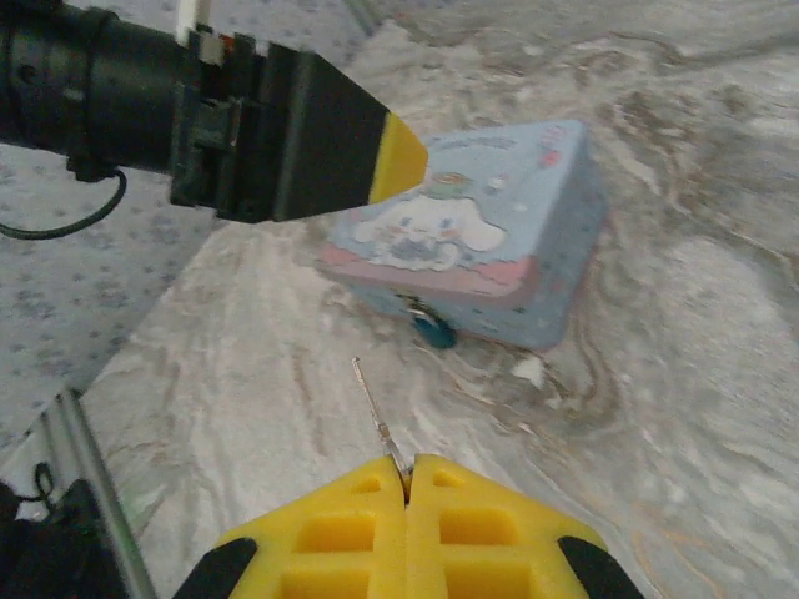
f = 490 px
The distance between the lens and the padlock located at (436, 330) is 34 cm.
Width-wise, the pastel blue-and-pink cartoon tin located at (499, 250) comes in at 19 cm.
The pastel blue-and-pink cartoon tin located at (499, 250) appears at a camera distance of 27 cm.
